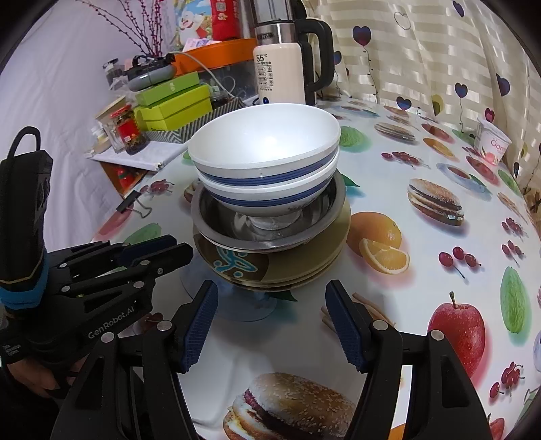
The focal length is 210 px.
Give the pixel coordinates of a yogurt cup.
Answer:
(494, 145)

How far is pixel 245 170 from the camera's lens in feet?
0.346

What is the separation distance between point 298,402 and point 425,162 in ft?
1.241

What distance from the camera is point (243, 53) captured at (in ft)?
1.467

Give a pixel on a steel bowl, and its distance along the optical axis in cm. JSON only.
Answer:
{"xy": [216, 220], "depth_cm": 18.2}

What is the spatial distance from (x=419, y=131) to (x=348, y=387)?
20.28 inches

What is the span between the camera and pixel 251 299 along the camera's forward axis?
0.172 meters

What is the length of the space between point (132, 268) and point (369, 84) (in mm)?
688

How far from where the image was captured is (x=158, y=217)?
262 mm

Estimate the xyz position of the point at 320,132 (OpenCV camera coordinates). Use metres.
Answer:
(0.039, -0.075, 0.144)

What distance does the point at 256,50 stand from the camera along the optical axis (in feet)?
1.091

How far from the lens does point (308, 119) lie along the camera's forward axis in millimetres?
155

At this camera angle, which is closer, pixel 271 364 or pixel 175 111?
pixel 271 364

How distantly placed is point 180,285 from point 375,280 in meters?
0.186

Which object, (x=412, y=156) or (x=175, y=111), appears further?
(x=175, y=111)

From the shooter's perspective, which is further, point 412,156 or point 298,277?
point 412,156

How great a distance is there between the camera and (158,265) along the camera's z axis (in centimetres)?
13.3

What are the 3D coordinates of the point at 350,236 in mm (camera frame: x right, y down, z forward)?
(81, 7, 199)

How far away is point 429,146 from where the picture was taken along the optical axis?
12.02 inches
